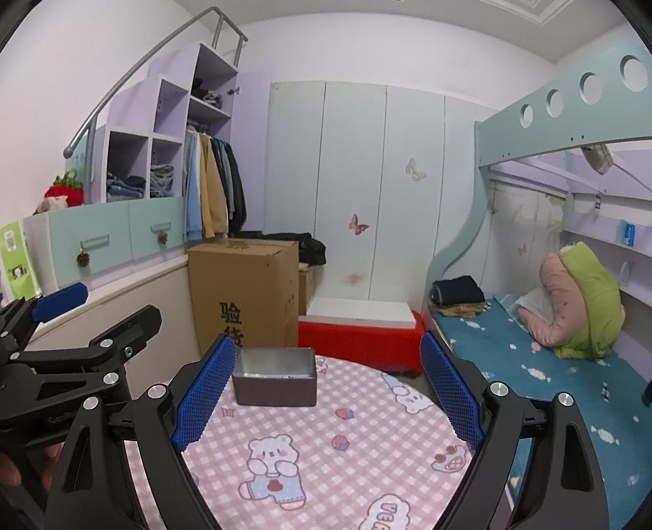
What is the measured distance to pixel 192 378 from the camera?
79 millimetres

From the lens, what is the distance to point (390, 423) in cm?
37.4

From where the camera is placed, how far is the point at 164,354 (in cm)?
93.0

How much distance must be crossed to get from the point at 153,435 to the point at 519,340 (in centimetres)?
156.4

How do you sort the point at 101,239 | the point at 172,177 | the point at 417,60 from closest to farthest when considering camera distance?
the point at 101,239 < the point at 172,177 < the point at 417,60

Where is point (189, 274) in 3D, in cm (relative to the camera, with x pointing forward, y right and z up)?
(108.8, -62.2, -4.1)

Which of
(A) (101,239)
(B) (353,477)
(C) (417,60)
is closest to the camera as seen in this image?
(B) (353,477)

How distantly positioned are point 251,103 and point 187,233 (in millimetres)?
983

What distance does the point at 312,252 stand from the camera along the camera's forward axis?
1.50 m

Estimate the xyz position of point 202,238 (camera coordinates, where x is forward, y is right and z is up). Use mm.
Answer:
(1203, -614, 135)

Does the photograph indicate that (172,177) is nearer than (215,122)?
Yes

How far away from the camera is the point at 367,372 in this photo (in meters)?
0.52

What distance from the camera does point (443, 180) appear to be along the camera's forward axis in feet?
5.00

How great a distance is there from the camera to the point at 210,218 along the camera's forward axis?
3.966ft

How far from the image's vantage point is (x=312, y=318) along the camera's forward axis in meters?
1.51

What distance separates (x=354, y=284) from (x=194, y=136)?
1.35 m

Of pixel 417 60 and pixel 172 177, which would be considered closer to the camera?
pixel 172 177

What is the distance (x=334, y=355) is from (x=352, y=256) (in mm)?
652

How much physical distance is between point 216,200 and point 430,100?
149.2 centimetres

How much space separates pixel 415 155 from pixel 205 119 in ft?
4.60

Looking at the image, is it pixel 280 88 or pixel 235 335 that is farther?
pixel 280 88

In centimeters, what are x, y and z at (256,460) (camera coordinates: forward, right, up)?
(29.0, -9.9, -27.9)

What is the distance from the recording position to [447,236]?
160.6cm
